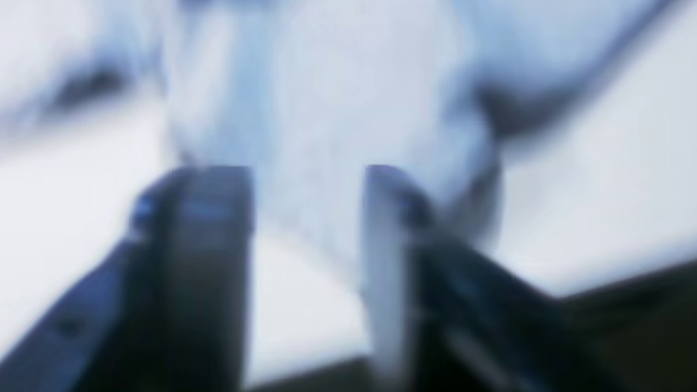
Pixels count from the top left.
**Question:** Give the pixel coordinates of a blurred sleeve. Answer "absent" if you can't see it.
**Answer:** column 344, row 20

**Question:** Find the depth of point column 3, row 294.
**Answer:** around 9.8in

